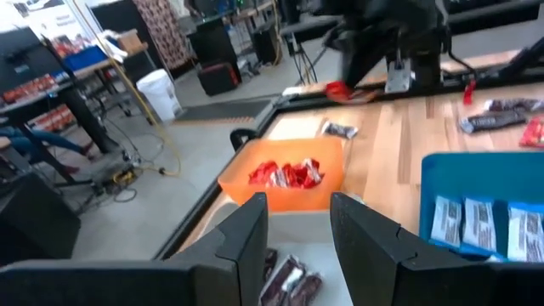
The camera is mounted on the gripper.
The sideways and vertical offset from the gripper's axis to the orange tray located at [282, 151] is 0.1 in to the right and 4.4 in down.
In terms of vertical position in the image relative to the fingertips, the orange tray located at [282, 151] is further up.
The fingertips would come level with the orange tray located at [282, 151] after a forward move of 15.1 in.
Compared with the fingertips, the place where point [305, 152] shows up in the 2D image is higher.
